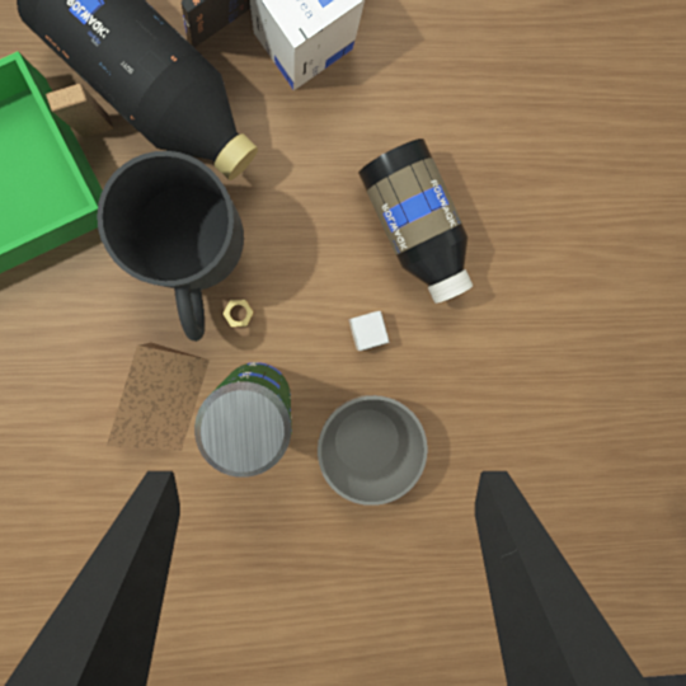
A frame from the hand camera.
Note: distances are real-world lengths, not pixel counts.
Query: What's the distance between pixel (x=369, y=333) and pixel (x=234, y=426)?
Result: 15.2 centimetres
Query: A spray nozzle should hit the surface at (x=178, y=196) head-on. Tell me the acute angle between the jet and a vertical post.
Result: 0°
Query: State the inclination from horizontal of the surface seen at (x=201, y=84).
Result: 41°
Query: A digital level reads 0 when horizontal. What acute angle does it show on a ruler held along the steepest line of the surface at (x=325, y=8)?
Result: 0°
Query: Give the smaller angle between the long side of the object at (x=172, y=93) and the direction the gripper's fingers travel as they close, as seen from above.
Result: 43°
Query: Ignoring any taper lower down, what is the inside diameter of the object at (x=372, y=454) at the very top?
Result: 7.5 centimetres
